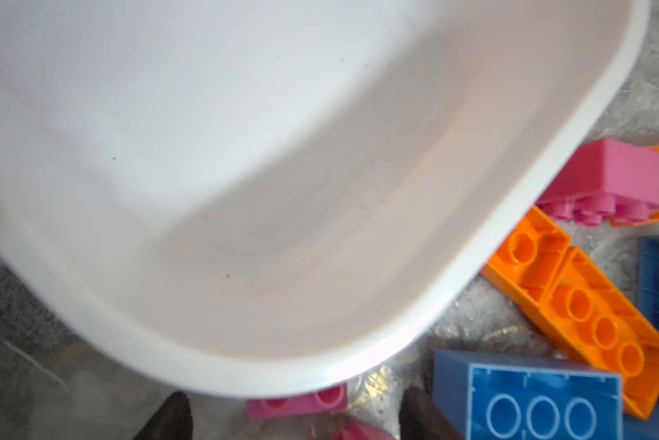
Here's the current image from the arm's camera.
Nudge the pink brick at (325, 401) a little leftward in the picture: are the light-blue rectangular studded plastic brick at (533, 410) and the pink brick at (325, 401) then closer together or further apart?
Further apart.

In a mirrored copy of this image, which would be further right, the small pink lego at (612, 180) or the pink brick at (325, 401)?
The pink brick.

